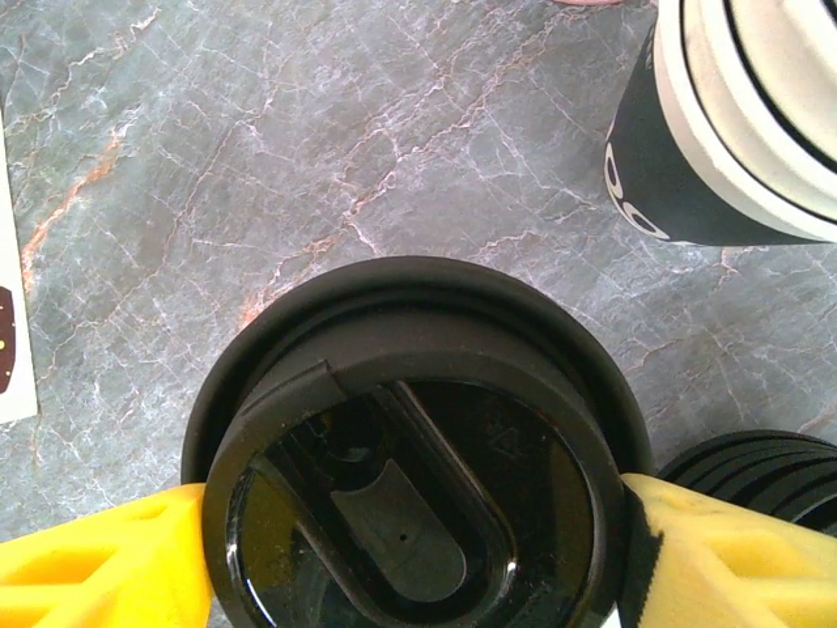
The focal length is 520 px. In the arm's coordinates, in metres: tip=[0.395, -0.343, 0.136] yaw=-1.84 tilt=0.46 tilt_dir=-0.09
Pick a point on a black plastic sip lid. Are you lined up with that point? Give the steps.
Black plastic sip lid: pixel (408, 437)
Where the gripper would land: (418, 505)
Offset right in the image: about 0.001 m
Offset up in the image: about 0.016 m
Image right, in the arm's axes = (cos(yaw), sin(yaw)) = (cos(-1.84), sin(-1.84)) = (-0.266, -0.964)
Image up, in the arm's axes = (-sin(yaw), cos(yaw)) = (0.964, -0.266)
Move = offset right * image right + offset up * image up = 0.001 * (-0.266, -0.964) + 0.016 * (0.964, -0.266) = (0.015, -0.005) m
Target = tip + move = (0.395, -0.343) + (0.015, -0.005) = (0.410, -0.348) m
Distance to move = sqrt(0.015^2 + (-0.005)^2) = 0.016 m
Lined up (within 0.02 m)? 0.016 < 0.02, so yes
